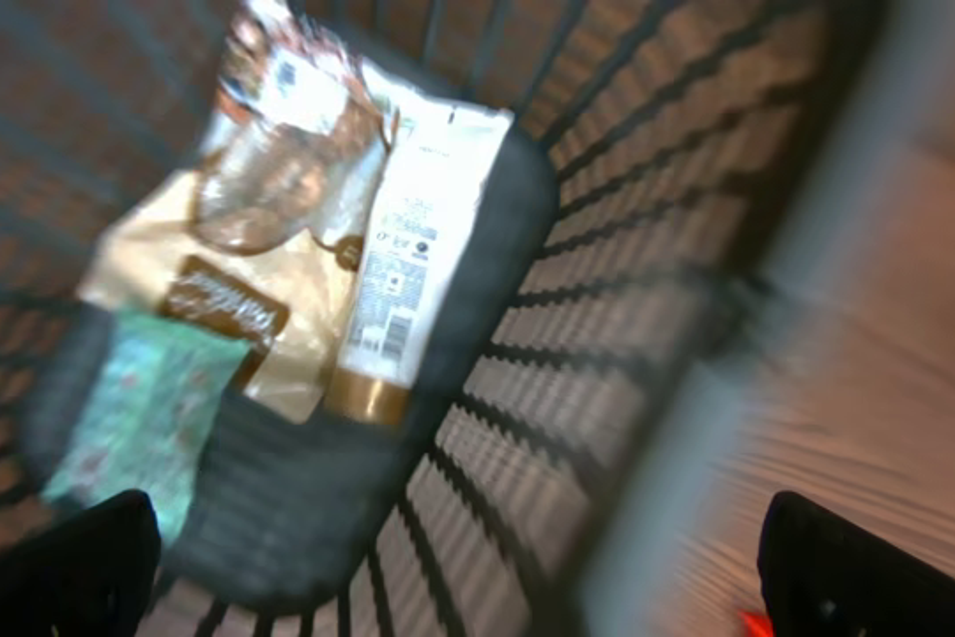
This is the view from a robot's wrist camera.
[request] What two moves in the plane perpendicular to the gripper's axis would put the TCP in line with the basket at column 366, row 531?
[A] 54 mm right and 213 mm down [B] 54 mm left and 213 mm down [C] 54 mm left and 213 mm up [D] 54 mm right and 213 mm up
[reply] B
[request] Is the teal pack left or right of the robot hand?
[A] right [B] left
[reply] B
